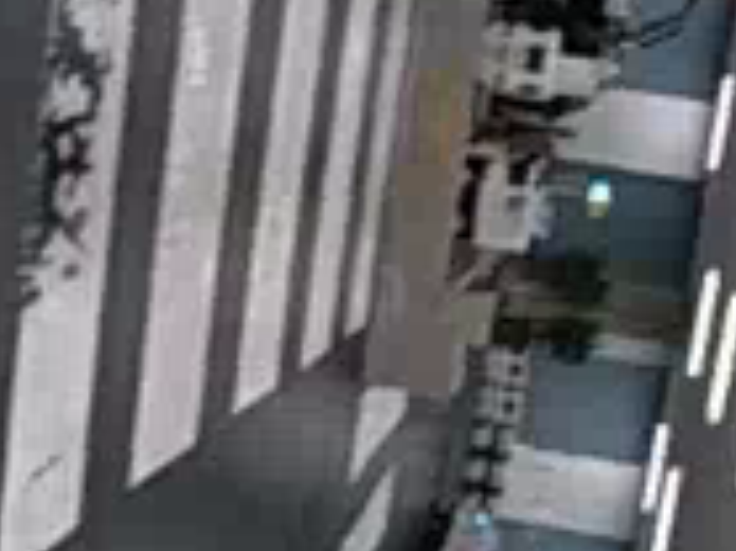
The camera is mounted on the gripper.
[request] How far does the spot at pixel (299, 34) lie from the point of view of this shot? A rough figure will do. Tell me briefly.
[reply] 4.2 m, roughly.
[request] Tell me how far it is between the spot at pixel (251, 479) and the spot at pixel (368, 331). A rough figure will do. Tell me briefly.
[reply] About 2.2 m.
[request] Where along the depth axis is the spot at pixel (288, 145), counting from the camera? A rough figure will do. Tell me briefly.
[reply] About 4.2 m from the camera.
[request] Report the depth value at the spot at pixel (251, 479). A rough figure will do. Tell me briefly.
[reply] Roughly 4.6 m.
